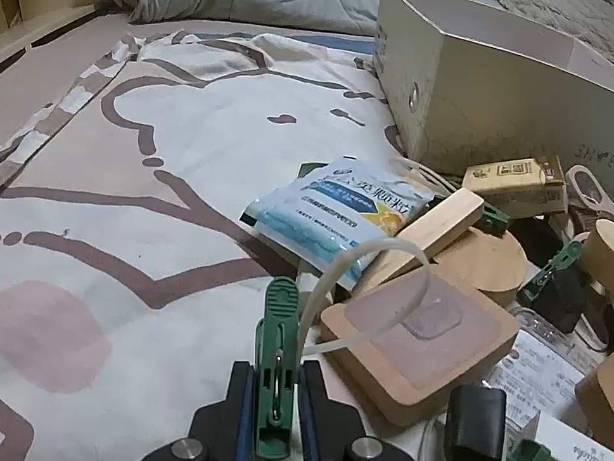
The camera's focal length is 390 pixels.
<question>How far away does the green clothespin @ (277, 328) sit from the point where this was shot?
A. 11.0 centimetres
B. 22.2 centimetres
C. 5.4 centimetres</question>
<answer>A</answer>
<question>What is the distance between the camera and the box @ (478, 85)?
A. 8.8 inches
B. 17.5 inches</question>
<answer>A</answer>
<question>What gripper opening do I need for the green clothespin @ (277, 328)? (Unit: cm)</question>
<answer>1.2 centimetres.</answer>
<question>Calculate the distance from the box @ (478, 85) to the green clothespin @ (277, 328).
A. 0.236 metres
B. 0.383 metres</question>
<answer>A</answer>
